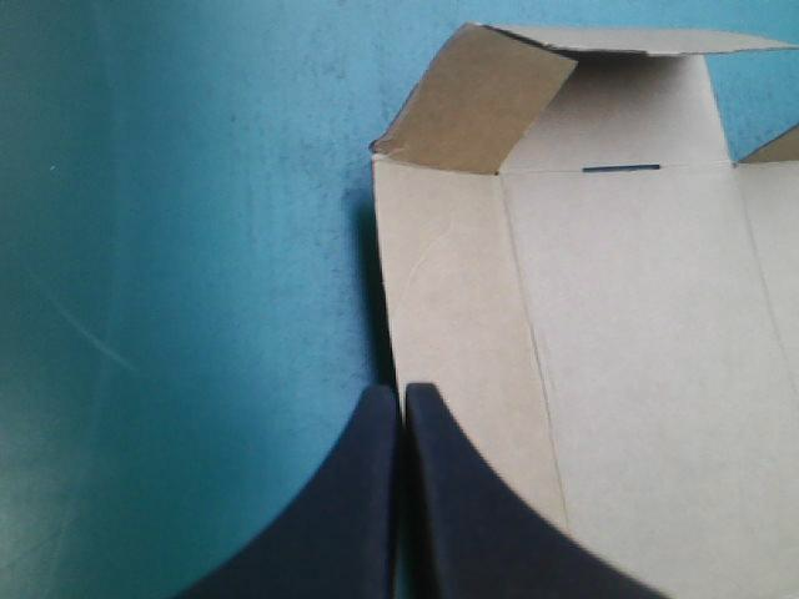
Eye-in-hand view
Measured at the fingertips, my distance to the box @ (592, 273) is 31 centimetres.
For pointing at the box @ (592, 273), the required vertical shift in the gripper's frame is down.
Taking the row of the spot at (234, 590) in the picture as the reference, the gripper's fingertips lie above it.
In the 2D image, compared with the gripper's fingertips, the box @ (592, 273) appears higher.
